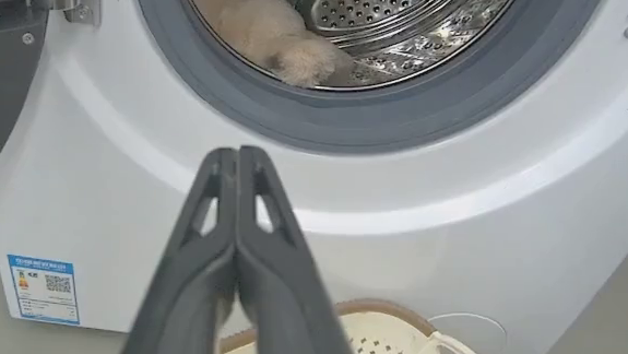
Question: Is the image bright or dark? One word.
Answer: Bright

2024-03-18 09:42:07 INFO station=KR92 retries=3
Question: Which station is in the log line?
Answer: Station KR92

Question: Depth of the spot at [409, 107] from the viewer?
Answer: roughly 502 mm

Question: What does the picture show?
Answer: A dark gray gripper points toward an open white front-loading machine with a fluffy cream item in its metal drum and a cream basket below.

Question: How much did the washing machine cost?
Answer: I can't tell its price from the photo.

Question: Need depth of the white front-loading washing machine seen at [434, 187] from the camera.
Answer: roughly 522 mm

